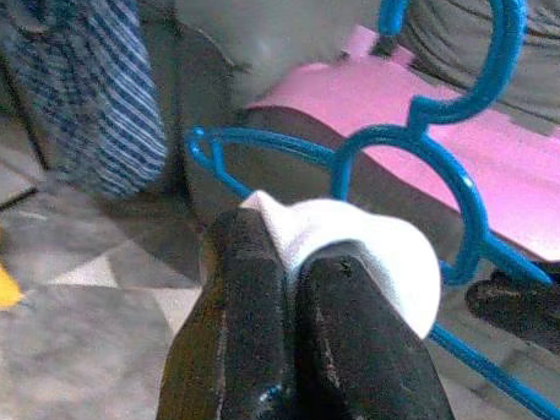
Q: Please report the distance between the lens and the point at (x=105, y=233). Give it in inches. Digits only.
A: 40.4
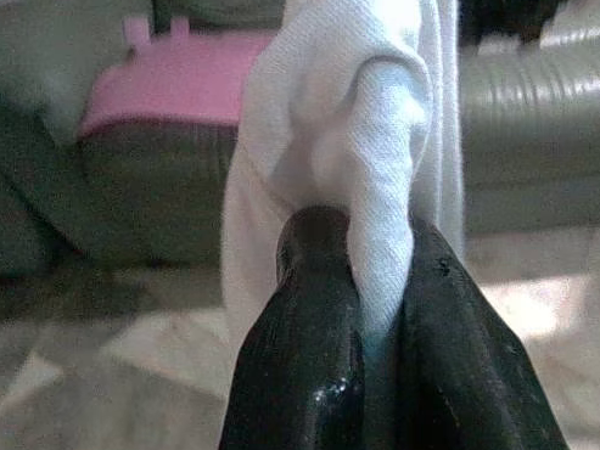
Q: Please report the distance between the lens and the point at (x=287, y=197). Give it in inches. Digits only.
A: 3.6
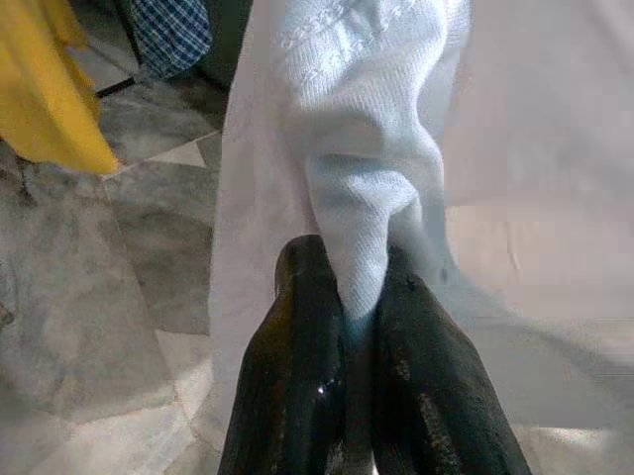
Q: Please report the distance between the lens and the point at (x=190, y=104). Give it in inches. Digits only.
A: 40.7
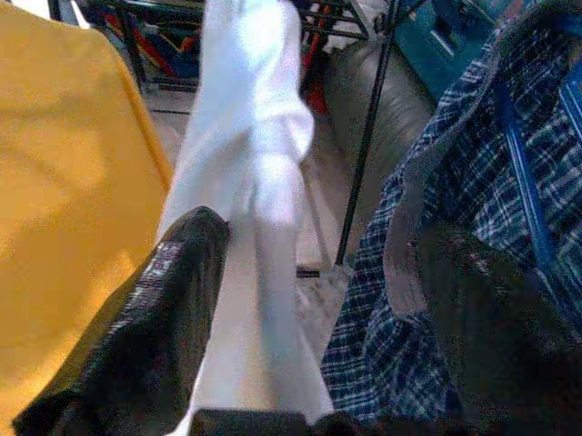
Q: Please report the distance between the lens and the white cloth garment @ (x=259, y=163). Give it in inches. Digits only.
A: 4.1
